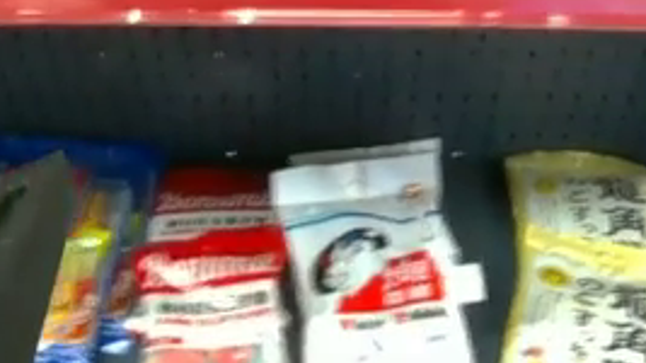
camera-to-point at (352, 202) distance: 0.66 metres.
depth reading for the point at (252, 141): 0.75 metres.
sensor-to-point at (518, 279) distance: 0.66 metres.
estimated depth of the point at (267, 291): 0.61 metres.
depth to the point at (395, 165): 0.67 metres.
real distance the point at (352, 202) to the point at (395, 165): 0.05 metres.
